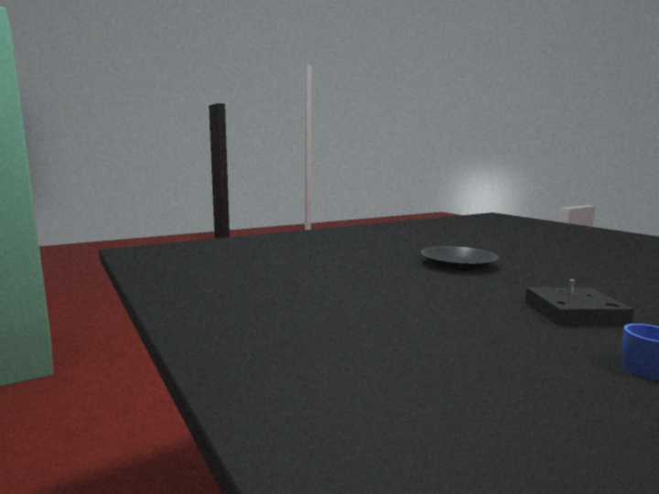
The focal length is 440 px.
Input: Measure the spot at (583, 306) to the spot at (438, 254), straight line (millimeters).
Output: 398
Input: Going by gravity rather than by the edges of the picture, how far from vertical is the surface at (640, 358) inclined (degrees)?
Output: 6
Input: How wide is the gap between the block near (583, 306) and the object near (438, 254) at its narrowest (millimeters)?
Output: 167
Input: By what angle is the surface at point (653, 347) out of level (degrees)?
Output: 88
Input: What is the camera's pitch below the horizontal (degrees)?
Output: 12
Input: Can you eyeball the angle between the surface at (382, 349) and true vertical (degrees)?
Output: 90
